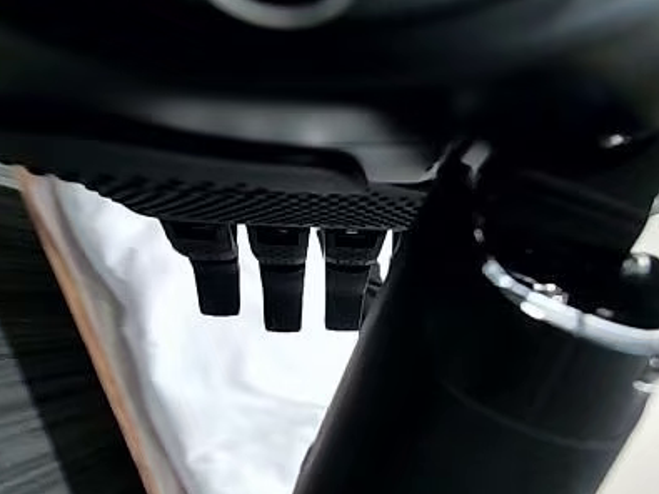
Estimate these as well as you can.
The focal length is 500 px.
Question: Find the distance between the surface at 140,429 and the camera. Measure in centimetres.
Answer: 65.1 centimetres

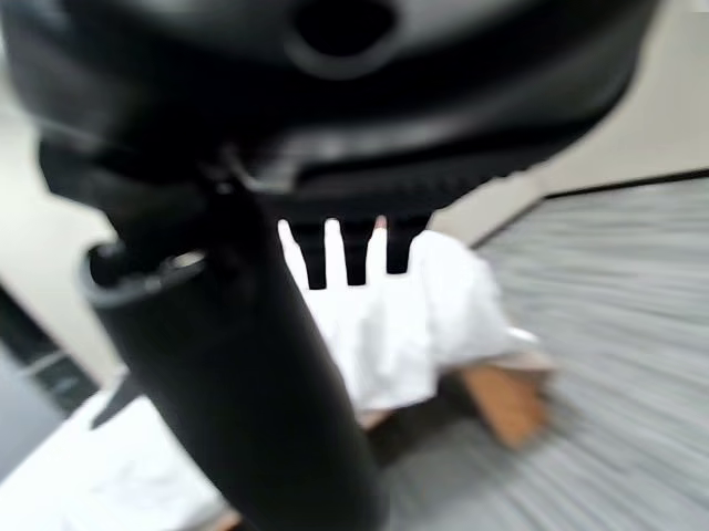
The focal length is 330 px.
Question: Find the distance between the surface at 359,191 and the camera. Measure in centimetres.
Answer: 6.5 centimetres

